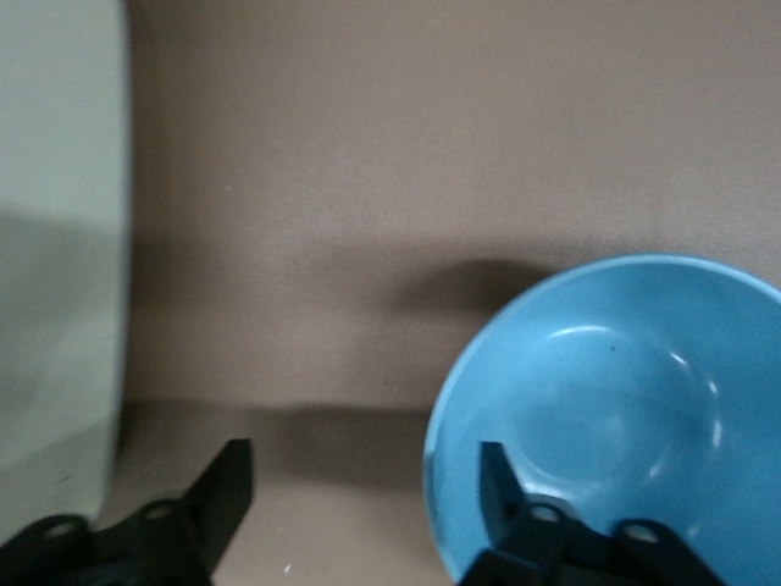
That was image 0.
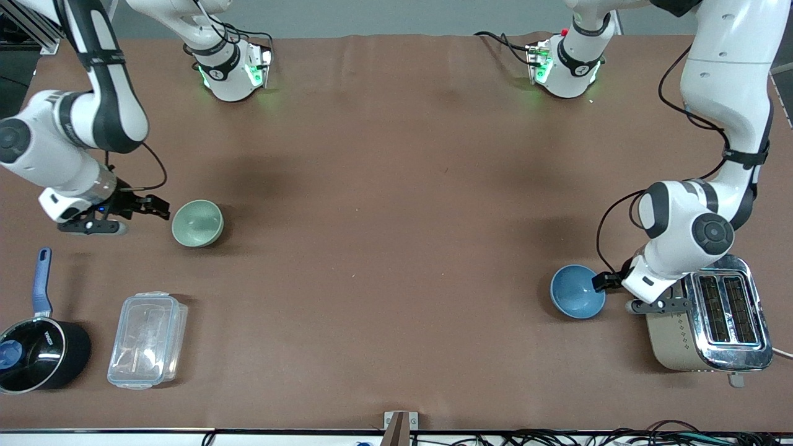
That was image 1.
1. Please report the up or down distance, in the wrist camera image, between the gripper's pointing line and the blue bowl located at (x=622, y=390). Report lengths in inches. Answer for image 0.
1.0 inches up.
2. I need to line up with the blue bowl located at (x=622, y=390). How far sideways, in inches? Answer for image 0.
3.9 inches right.
